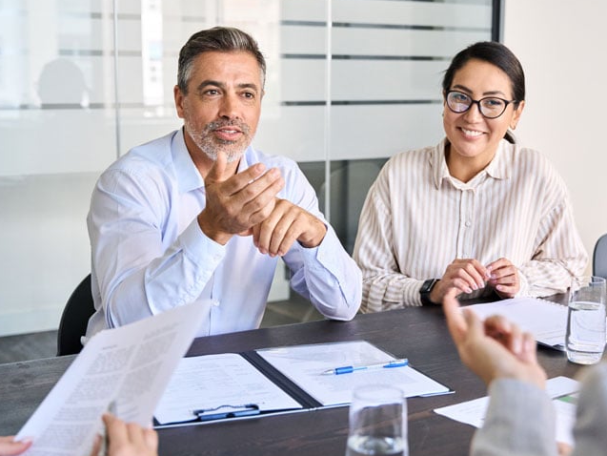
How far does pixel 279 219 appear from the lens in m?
2.10

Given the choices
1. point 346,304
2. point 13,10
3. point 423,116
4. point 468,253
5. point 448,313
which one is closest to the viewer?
point 448,313

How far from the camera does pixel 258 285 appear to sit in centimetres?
244

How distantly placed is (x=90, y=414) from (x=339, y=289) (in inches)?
43.3

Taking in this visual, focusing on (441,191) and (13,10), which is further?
(13,10)

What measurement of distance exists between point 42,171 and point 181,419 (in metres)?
2.44

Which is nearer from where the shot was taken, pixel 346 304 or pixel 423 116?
pixel 346 304

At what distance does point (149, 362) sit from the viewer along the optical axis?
1.19 metres

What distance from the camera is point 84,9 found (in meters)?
3.65

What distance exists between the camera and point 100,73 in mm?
3731

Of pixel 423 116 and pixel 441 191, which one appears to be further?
pixel 423 116

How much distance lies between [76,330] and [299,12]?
232cm

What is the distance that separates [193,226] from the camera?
6.64ft

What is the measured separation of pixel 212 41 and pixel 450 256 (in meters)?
1.01

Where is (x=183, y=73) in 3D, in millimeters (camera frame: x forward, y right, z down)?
(2594, -364, -466)

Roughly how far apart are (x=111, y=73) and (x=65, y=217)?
67 cm

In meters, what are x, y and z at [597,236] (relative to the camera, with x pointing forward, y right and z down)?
(5.46, 1.86, 0.05)

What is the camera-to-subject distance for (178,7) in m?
3.84

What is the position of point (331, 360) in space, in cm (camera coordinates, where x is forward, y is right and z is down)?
(184, 6, 28)

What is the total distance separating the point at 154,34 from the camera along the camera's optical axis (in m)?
3.82

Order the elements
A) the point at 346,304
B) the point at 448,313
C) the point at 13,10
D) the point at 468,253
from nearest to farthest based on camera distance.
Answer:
the point at 448,313 → the point at 346,304 → the point at 468,253 → the point at 13,10

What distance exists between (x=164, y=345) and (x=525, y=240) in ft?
6.03

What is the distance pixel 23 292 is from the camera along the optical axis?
3769 mm
